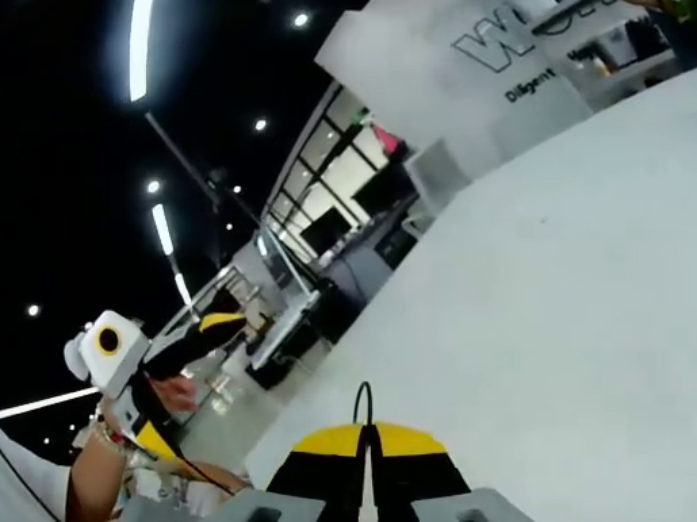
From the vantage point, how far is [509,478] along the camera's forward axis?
136mm

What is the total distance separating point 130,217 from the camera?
9.041 ft

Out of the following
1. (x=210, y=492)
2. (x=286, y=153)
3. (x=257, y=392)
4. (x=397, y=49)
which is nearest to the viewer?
(x=210, y=492)

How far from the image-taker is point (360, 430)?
0.09m

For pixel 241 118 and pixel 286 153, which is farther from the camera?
pixel 286 153

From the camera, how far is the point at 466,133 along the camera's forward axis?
2097mm

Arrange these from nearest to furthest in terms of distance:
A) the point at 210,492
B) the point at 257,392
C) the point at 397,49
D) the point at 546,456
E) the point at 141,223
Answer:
the point at 546,456
the point at 210,492
the point at 397,49
the point at 141,223
the point at 257,392

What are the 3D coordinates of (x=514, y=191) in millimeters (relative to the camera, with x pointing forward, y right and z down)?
(614, 411, -183)

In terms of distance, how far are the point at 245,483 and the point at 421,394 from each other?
0.70m

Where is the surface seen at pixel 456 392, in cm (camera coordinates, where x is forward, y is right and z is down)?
(26.0, 11.2, 13.7)

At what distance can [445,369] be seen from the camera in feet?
1.00

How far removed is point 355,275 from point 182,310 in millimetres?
4388

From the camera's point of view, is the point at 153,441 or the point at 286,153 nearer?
the point at 153,441

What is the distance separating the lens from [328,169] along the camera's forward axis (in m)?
4.21

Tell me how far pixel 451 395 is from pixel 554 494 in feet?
0.55

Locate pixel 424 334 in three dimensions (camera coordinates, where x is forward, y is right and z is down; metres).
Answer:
(0.413, 0.114, 0.112)

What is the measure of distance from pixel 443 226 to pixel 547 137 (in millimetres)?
632

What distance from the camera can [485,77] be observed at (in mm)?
1782

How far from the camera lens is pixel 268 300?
498.9cm

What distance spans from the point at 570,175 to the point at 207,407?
5.84 meters

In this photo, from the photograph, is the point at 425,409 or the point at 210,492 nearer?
the point at 425,409

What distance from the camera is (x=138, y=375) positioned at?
0.692ft

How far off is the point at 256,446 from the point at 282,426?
8.9cm
